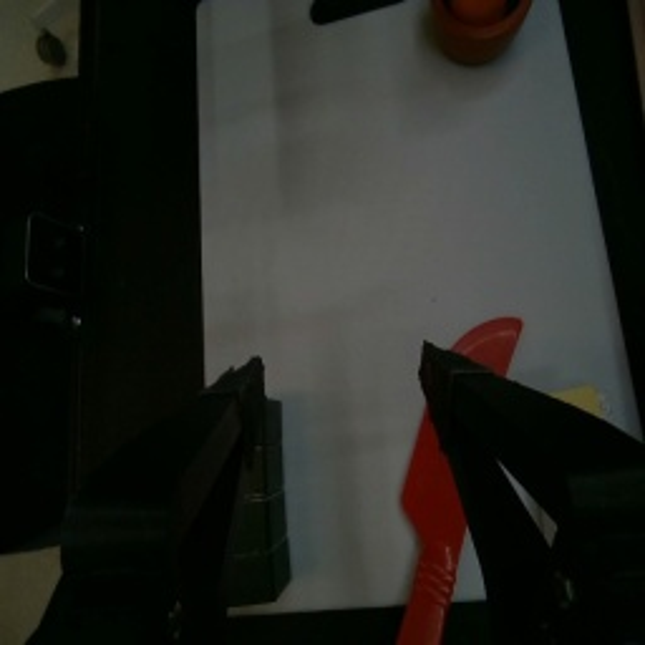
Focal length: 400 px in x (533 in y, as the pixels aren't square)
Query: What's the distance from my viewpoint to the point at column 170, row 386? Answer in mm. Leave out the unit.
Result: 298
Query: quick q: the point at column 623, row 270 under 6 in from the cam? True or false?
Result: False.
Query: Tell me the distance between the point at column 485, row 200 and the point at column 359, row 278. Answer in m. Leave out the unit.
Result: 0.100
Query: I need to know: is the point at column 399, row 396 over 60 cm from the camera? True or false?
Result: False.
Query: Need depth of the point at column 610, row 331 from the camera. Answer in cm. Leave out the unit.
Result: 25.7
